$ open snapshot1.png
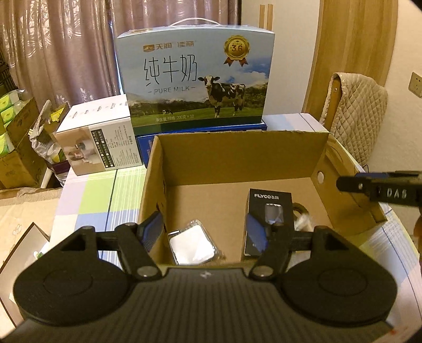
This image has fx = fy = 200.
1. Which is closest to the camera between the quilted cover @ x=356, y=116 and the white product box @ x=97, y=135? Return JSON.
{"answer": "white product box"}
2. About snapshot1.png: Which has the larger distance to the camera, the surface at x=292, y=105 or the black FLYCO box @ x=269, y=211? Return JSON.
{"answer": "surface at x=292, y=105"}
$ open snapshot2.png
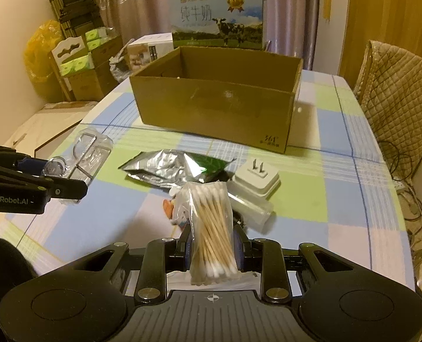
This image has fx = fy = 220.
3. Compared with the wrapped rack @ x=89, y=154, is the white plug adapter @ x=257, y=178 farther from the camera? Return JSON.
{"answer": true}
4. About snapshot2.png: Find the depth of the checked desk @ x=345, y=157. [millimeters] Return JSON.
{"answer_mm": 387}
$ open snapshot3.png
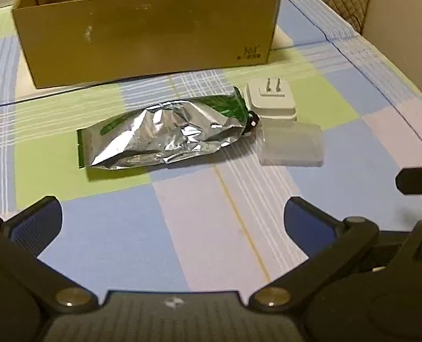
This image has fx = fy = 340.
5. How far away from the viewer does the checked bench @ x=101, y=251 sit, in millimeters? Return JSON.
{"answer_mm": 304}
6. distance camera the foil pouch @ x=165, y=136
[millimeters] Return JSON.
{"answer_mm": 349}
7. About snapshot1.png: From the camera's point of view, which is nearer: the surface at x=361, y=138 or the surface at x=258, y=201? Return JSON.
{"answer": "surface at x=258, y=201"}
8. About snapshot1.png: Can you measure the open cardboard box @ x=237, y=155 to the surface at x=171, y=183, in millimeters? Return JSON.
{"answer_mm": 143}
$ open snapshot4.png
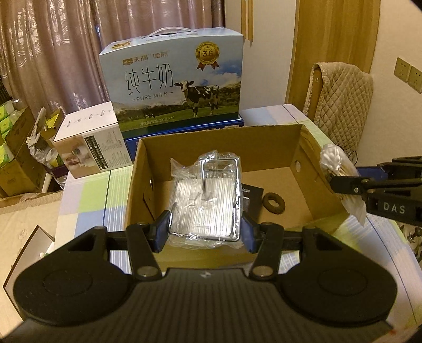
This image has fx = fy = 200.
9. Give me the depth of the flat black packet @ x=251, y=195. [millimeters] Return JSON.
{"answer_mm": 360}
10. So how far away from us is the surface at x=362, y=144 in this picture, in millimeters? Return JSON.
{"answer_mm": 808}
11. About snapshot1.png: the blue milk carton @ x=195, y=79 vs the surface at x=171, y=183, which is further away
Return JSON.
{"answer": "surface at x=171, y=183"}
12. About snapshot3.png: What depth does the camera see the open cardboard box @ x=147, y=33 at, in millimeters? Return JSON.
{"answer_mm": 384}
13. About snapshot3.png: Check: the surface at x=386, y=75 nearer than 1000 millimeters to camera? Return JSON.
{"answer": true}
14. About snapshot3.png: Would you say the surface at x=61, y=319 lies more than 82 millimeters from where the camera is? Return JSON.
{"answer": false}
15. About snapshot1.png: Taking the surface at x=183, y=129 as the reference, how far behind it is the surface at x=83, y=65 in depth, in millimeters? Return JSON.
{"answer_mm": 669}
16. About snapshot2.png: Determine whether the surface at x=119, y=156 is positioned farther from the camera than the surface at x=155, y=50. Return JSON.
{"answer": false}
